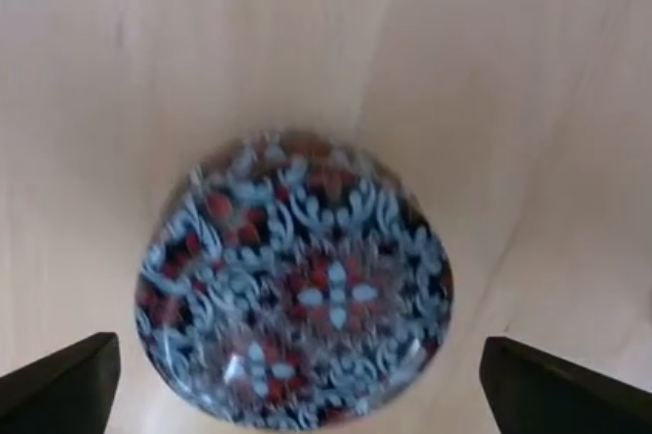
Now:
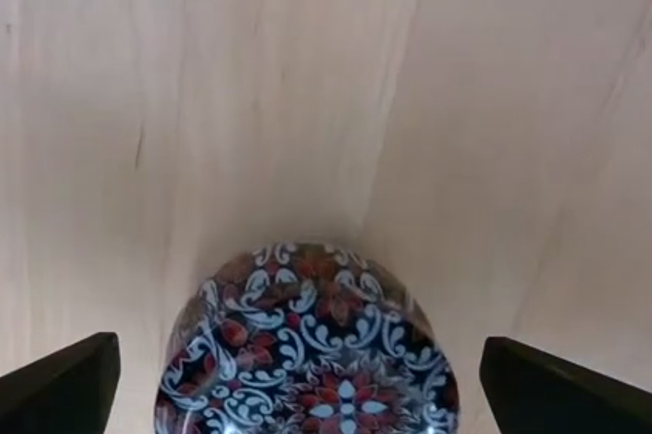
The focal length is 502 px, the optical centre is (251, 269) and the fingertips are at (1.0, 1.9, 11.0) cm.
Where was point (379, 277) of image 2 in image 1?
[374, 161]
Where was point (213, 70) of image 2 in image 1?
out of view
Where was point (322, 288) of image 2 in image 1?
[313, 161]
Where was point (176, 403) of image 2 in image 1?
[158, 288]
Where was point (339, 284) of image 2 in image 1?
[331, 160]
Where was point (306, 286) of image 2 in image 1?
[297, 158]
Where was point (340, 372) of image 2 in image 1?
[331, 254]
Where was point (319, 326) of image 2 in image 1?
[309, 198]
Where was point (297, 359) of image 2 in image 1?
[286, 237]
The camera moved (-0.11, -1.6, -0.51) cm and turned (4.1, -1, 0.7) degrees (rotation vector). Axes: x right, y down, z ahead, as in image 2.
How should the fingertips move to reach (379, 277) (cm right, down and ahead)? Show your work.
In image 1: (374, 161)
Lens distortion: small
With the camera's turn undone = (374, 161) rotated by (-4.1, 1, -0.7) degrees = (381, 196)
Parallax in y = 196 − 277 = -81 px
Pixels from centre = 196 − 269 = -73 px
Depth = (focal length × move down − pixels from centre × move ahead) / parallax = (502 × (-1.6) − (-73) × (-0.51)) / (-81) = (-803.2 − 37.23) / (-81) = -840.43 / (-81) = 10.4 cm
Right of the camera = (x − centre x) × depth / focal length = (379 − 251) × 10.4 / 502 = 2.7 cm
Down from the camera = (y − centre y) × depth / focal length = (277 − 269) × 10.4 / 502 = 0.2 cm
From the fingertips = (right, down, depth) − fingertips = (2.7, 0.2, 10.4) − (1.0, 1.9, 11.0) = (1.7, -1.7, -0.6) cm
Would the fingertips close on that exact spot? no
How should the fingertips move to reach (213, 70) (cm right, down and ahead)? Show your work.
In image 1: out of view, so can't triangulate
Depth ≈ 10.9 cm
Right of the camera = (x − centre x) × depth / focal length = (213 − 251) × 10.9 / 502 = -0.8 cm
Down from the camera = (y − centre y) × depth / focal length = (70 − 269) × 10.9 / 502 = -4.3 cm
From the fingertips = (right, down, depth) − fingertips = (-0.8, -4.3, 10.9) − (1.0, 1.9, 11.0) = (-1.8, -6.2, -0.1) cm
Would the fingertips close on that exact spot? no
